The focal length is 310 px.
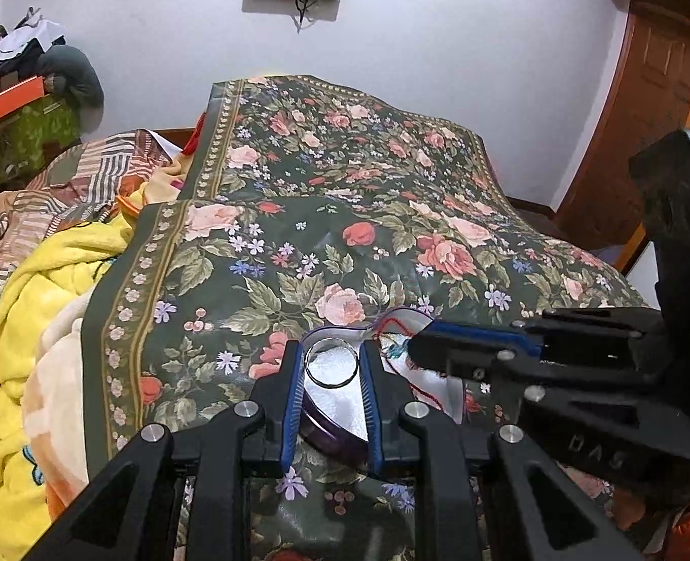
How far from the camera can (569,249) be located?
0.357 m

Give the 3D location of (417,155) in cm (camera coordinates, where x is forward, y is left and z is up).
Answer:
(64.8, -16.5, 27.8)

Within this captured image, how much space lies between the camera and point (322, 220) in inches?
10.57

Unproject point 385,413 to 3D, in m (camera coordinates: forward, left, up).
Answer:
(0.081, -0.011, -0.037)

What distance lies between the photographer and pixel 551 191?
194.3 centimetres

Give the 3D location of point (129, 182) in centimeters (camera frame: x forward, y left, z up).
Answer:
(62.9, 55.2, 24.9)

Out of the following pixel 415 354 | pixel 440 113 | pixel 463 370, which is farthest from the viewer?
pixel 440 113

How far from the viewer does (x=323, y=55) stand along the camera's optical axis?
1.137 m

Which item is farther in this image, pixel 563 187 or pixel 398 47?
pixel 563 187

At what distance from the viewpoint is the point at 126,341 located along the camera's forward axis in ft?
0.521

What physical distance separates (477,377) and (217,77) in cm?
151.0

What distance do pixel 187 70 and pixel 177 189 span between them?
3.637 feet

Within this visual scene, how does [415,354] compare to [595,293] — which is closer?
[415,354]

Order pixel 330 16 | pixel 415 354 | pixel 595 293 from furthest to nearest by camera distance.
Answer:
pixel 330 16 → pixel 595 293 → pixel 415 354

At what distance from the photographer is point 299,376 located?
100mm

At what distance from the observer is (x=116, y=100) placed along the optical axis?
100.2 cm

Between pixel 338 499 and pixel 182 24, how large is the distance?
1.580m

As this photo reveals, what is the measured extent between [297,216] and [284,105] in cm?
42.8

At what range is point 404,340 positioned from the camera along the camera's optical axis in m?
0.186

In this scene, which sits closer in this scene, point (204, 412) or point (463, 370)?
point (463, 370)

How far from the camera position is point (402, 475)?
0.222 ft

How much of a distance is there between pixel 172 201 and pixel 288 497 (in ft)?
0.933

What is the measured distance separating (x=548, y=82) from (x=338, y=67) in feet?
4.260
